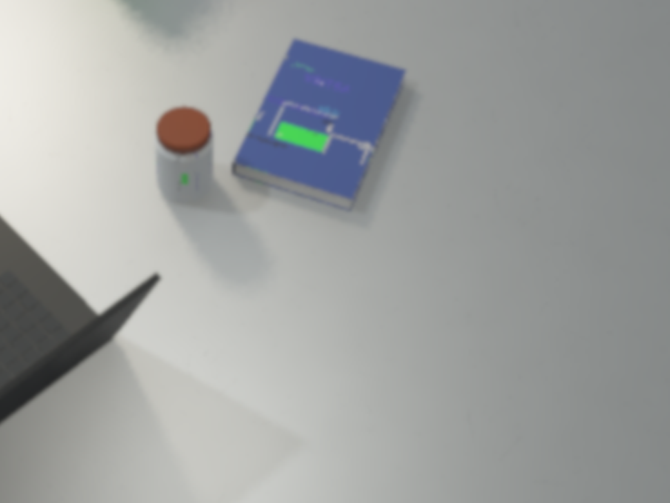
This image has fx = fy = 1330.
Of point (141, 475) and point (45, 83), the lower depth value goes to point (141, 475).
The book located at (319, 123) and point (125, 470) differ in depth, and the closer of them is point (125, 470).
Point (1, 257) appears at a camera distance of 1.40m.
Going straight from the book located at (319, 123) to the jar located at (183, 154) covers 0.19m.
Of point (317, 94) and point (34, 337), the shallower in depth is point (34, 337).
